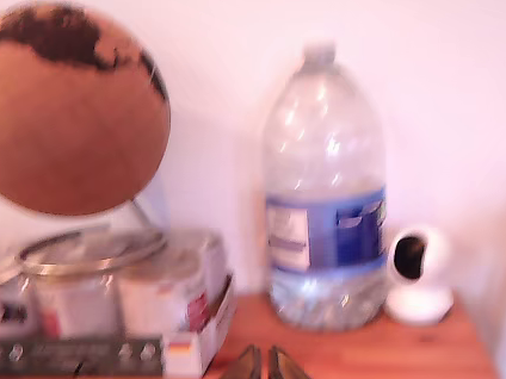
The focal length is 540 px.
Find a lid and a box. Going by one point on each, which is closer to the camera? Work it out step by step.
Lid: pixel (73, 253), depth ≈ 68.2 cm
Box: pixel (177, 354), depth ≈ 60.1 cm
Compare the depths: 60.1 < 68.2
Closer to the camera: box
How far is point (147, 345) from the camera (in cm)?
60.3
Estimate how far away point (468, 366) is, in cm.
58.3
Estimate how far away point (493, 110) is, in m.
0.67
